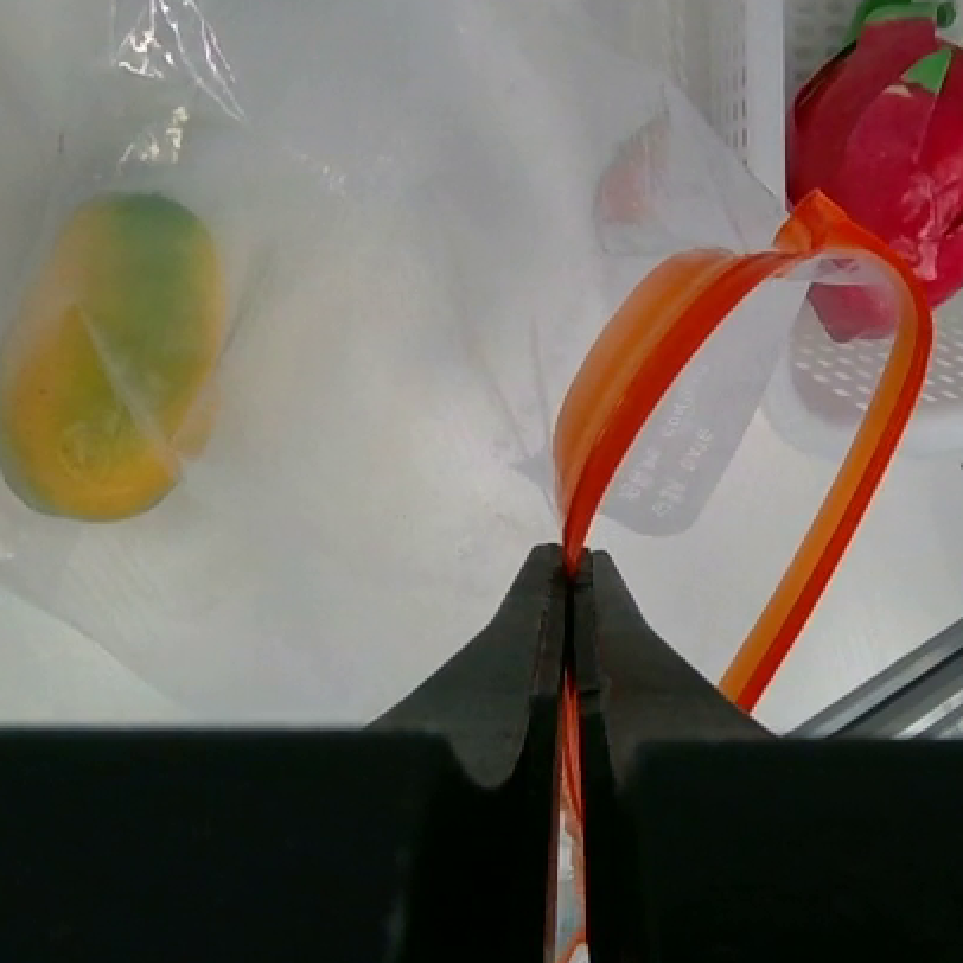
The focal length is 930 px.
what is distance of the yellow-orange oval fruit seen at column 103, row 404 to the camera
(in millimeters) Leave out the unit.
284
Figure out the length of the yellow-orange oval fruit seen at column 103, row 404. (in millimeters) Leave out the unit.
106
